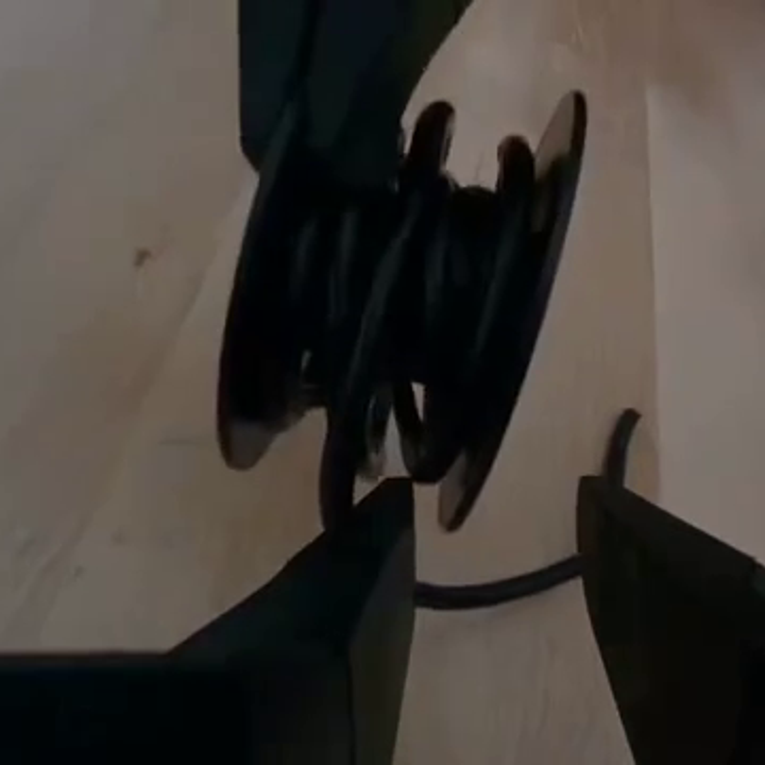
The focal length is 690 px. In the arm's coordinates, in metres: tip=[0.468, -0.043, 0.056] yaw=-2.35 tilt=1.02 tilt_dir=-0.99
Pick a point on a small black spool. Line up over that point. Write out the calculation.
Small black spool: pixel (389, 319)
Going straight down, the gripper lands at: (409, 604)
Offset right in the image ≈ -0.025 m
Offset up in the image ≈ 0.014 m
Image right, in the arm's axes = (cos(yaw), sin(yaw)) = (cos(-2.35), sin(-2.35)) = (-0.703, -0.711)
Image up, in the arm's axes = (-sin(yaw), cos(yaw)) = (0.711, -0.703)
Move = offset right × image right + offset up × image up = -0.025 × (-0.703, -0.711) + 0.014 × (0.711, -0.703) = (0.028, 0.008) m
Target = tip + move = (0.468, -0.043) + (0.028, 0.008) = (0.496, -0.035) m
Distance to move = √(0.028² + 0.008²) = 0.029 m
Lined up to begin with (within 0.02 m)? 0.029 ≥ 0.02, so no
